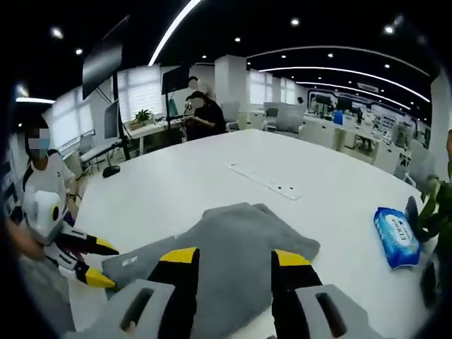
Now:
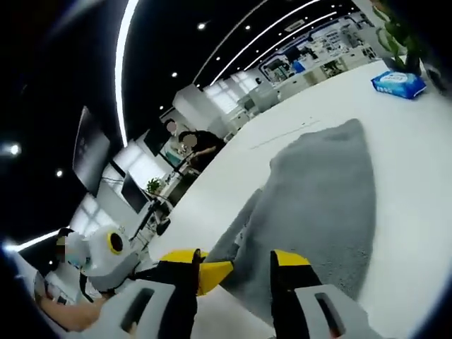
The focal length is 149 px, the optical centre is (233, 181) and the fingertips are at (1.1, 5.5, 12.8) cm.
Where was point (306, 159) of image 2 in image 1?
[228, 241]
